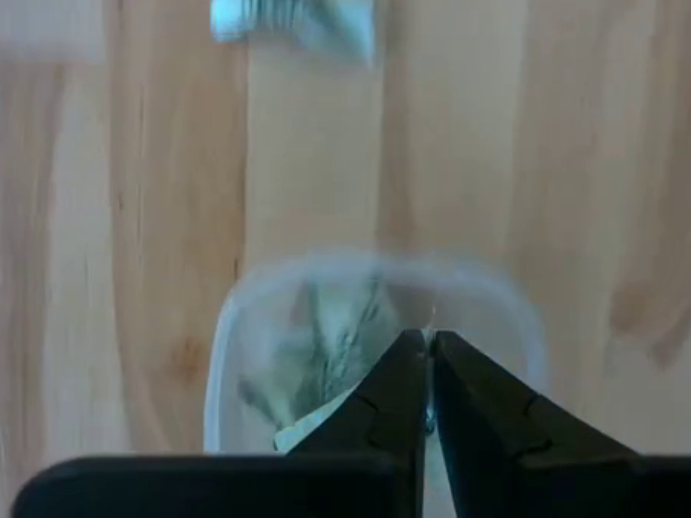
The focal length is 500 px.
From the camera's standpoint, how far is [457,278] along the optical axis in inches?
6.81

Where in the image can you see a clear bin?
(240, 346)

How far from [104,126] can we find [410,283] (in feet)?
0.365

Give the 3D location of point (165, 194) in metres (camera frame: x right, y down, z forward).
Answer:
(-0.058, -0.021, 0.166)

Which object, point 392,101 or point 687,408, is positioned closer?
point 392,101

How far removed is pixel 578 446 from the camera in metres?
0.057

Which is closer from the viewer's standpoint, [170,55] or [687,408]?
[170,55]

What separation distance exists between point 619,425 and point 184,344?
16.7cm

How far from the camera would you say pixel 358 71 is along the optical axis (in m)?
0.161

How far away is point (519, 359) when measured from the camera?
179mm

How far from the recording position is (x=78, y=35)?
15.8 centimetres

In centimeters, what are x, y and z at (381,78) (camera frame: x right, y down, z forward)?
(1.2, -5.9, 16.1)

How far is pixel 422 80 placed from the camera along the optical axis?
0.162 metres

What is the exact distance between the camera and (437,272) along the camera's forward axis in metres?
0.172

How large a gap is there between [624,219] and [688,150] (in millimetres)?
33

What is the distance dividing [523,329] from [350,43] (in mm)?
115

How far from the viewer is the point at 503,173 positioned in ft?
0.548
